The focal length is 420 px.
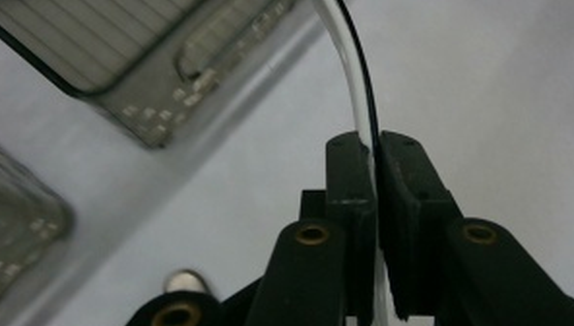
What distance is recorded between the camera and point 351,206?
0.254ft

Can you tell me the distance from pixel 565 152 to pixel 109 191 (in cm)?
24.9

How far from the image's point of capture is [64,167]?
0.220 metres

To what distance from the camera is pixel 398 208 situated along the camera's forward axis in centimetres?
8.2

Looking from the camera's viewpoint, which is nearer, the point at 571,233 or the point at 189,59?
the point at 189,59

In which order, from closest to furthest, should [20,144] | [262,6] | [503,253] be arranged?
[503,253] → [262,6] → [20,144]

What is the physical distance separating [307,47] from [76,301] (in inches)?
6.69

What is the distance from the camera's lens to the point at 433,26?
243 millimetres

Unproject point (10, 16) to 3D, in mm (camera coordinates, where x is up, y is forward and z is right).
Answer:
(77, 234, -144)

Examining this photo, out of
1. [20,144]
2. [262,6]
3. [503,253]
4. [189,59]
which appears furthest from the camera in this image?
[20,144]

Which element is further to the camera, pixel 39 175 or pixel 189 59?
pixel 39 175

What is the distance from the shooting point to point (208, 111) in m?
0.227

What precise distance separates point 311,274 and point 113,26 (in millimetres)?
217

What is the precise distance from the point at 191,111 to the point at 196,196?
4.3 cm

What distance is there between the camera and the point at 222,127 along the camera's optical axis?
22.6 cm

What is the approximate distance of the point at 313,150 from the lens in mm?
224

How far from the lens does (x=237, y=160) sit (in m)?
0.223

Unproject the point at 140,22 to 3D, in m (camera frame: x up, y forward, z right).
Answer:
(0.077, 0.236, -0.079)

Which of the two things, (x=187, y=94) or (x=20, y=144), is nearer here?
(x=187, y=94)

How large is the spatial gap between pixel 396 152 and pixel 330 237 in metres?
0.032

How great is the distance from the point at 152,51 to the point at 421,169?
0.109 m

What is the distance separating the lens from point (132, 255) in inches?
8.33

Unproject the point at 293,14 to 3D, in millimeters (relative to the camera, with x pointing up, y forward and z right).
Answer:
(86, 241, 4)
